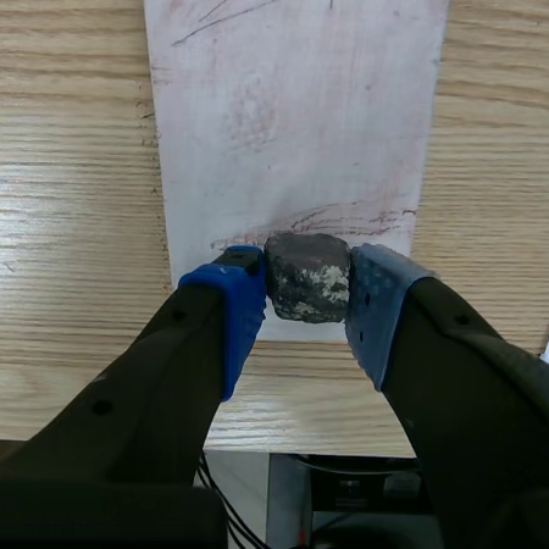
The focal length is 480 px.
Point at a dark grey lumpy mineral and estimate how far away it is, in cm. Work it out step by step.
Position in the image: (308, 267)
Edge pixels: (267, 278), (348, 278)
Size in the image = 348 - 267 = 81 px
Real size ≈ 2.2 cm
Depth = focal length * real size / size in the image = 480 * 2.2 / 81 = 13.0 cm
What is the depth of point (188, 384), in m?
0.095
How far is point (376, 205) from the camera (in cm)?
11.6
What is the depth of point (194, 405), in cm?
10.0
